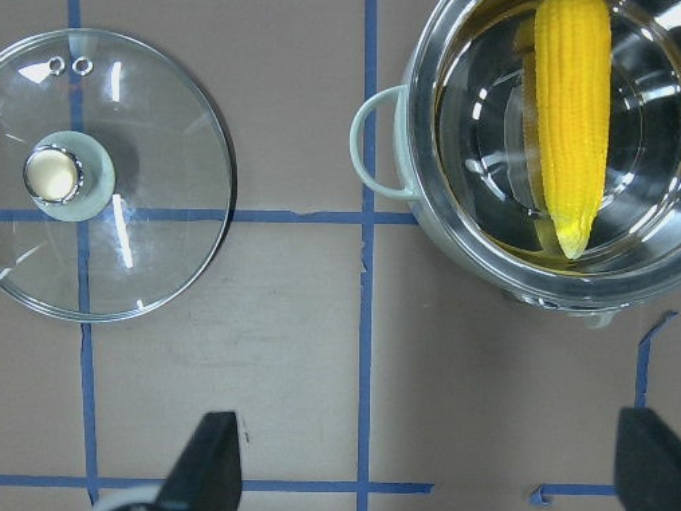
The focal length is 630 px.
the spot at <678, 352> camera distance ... 51.5 cm
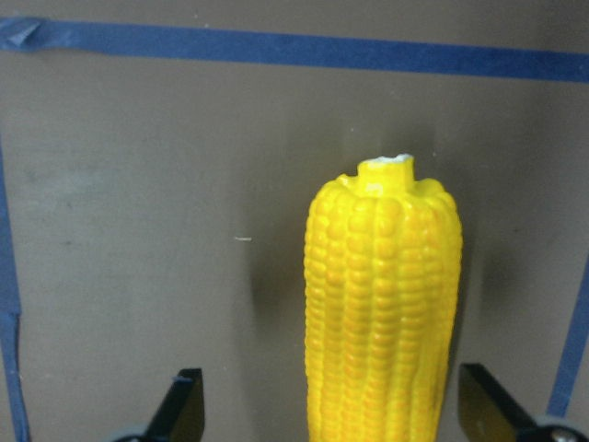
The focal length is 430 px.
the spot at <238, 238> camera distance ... 16.6 cm
